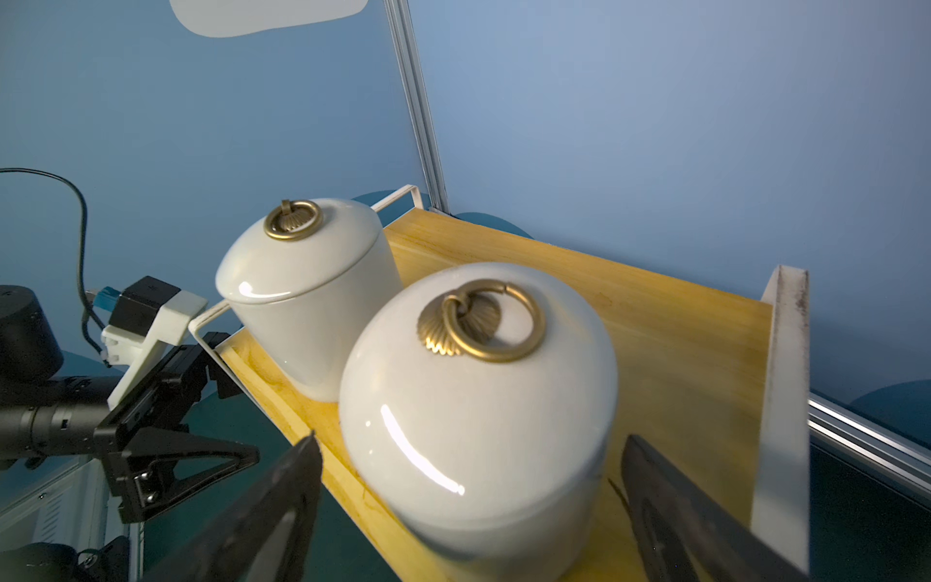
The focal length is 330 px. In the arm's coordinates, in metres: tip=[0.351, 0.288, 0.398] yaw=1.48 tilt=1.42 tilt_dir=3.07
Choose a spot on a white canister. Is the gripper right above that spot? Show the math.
White canister: pixel (480, 395)
Where the gripper would land: (466, 459)
Offset right in the picture ≈ 0.008 m
Offset up in the picture ≈ -0.005 m (measured parallel to the ground, though from here the point appears above the landing spot)
Picture right, in the arm's axes = (cos(yaw), sin(yaw)) = (cos(1.48), sin(1.48)) = (0.091, 0.996)
Picture up, in the arm's axes = (-sin(yaw), cos(yaw)) = (-0.996, 0.091)
Move = offset right · picture right + offset up · picture up = 0.008 · (0.091, 0.996) + (-0.005) · (-0.996, 0.091) = (0.006, 0.008) m
New position = tip + move = (0.351, 0.288) + (0.006, 0.008) = (0.357, 0.296) m
Distance to move = √(0.006² + 0.008²) = 0.010 m
Lined up (within 0.02 m)? 0.010 < 0.02, so yes
